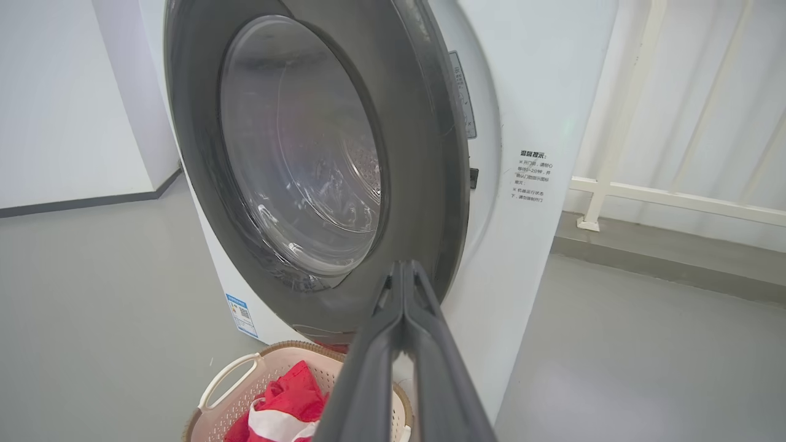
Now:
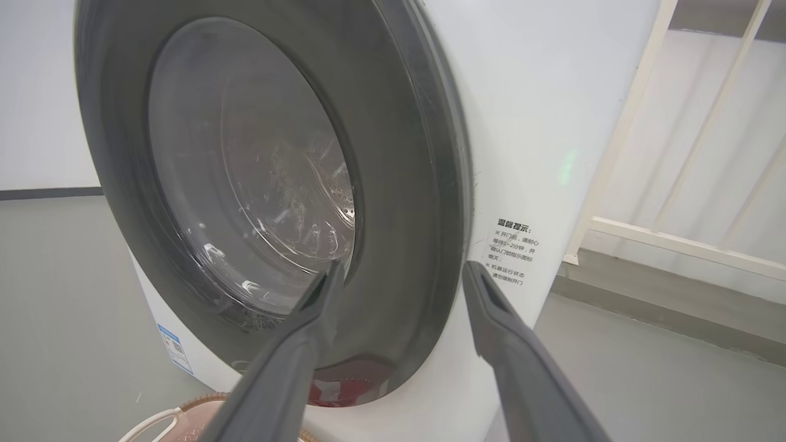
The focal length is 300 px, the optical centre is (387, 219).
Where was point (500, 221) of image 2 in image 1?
[522, 152]
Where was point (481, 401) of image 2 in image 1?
[515, 310]
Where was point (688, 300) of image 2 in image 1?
[711, 258]
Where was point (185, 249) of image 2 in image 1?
[256, 217]
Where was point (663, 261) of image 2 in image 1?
[684, 223]
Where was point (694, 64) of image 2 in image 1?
[700, 26]
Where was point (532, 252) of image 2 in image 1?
[548, 173]
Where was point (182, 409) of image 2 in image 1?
[260, 354]
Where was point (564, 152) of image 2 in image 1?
[566, 93]
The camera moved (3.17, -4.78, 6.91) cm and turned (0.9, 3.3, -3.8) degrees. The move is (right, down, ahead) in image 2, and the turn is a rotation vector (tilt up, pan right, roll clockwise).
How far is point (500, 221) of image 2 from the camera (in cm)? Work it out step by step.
Same point in image 1: (522, 152)
Lens distortion: small
Corrected for the turn = (522, 152) rotated by (-0.9, -3.3, 3.8) degrees = (505, 167)
Parallax in y = 167 - 221 = -54 px
Pixels from centre = 167 - 219 = -52 px
Depth = (focal length × move down - pixels from centre × move ahead) / parallax = (300 × (-4.78) - (-52) × 6.91) / (-54) = (-1434 - (-359.32)) / (-54) = -1074.68 / (-54) = 19.9 cm
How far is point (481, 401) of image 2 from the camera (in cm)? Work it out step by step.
Same point in image 1: (515, 310)
Lens distortion: small
Corrected for the turn = (515, 310) rotated by (-0.9, -3.3, 3.8) degrees = (489, 321)
Parallax in y = 321 - 401 = -80 px
Pixels from centre = 321 - 219 = 102 px
Depth = (focal length × move down - pixels from centre × move ahead) / parallax = (300 × (-4.78) - 102 × 6.91) / (-80) = (-1434 - 704.82) / (-80) = -2138.82 / (-80) = 26.7 cm
